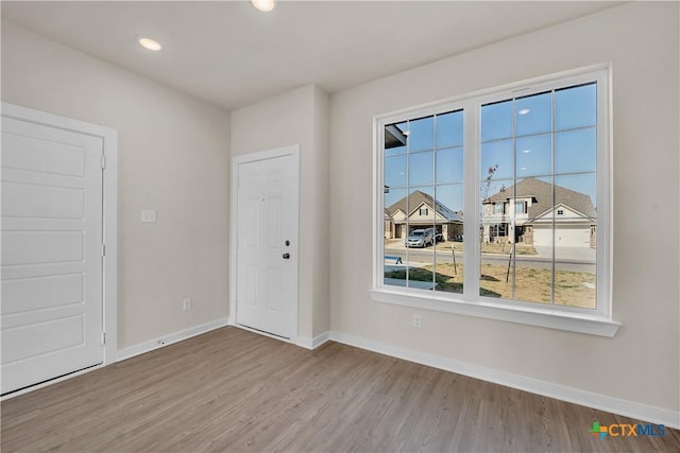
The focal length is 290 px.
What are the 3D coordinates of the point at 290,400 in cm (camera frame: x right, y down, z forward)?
(-36, 127, 211)

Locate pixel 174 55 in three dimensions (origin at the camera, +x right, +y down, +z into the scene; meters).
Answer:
(-1.44, -1.49, 2.53)

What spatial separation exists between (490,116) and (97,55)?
345 centimetres

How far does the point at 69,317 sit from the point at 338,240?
244cm

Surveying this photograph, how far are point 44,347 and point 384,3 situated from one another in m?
3.61

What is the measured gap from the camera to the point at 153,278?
2957 mm

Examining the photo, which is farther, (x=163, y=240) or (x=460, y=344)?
(x=163, y=240)

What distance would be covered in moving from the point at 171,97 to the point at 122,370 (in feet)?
8.88

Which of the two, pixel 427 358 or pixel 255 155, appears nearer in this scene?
pixel 427 358

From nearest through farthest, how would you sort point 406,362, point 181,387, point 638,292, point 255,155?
point 638,292
point 181,387
point 406,362
point 255,155

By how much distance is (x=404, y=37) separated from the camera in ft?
7.57

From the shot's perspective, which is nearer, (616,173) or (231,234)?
(616,173)

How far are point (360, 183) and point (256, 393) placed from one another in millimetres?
2101

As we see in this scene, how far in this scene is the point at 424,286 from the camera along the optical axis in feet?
9.14

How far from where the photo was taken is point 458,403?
6.84 ft

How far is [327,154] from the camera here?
3230mm

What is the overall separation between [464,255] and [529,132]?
112cm

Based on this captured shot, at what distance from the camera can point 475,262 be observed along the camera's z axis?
2.52 meters

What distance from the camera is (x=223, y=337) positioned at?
3.27 meters

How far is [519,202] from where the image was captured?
7.81 ft

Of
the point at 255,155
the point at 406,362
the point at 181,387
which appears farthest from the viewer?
the point at 255,155

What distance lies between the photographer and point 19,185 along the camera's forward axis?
7.09ft

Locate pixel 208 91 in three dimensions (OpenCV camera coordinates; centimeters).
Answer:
(-145, -149, 320)
